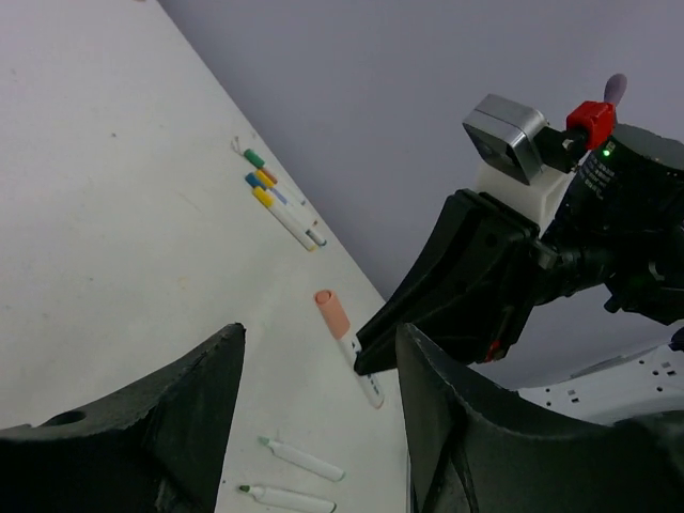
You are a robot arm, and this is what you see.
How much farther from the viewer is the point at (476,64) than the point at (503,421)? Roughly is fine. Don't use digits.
fifty-four centimetres
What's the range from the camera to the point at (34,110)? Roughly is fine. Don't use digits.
thirty-three centimetres
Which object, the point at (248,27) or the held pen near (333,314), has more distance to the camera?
the point at (248,27)
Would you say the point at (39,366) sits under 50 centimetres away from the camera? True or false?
true
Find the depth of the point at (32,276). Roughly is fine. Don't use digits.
twenty-six centimetres
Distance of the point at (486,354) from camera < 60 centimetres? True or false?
true
